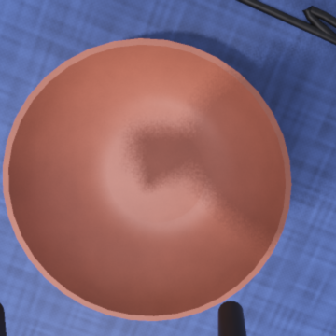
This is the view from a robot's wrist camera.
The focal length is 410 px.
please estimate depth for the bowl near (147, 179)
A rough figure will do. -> about 25 cm
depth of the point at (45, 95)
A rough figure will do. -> about 22 cm
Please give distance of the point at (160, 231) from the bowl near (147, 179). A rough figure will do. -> about 3 cm
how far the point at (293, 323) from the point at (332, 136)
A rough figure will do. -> about 13 cm
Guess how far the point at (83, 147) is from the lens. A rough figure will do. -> about 25 cm
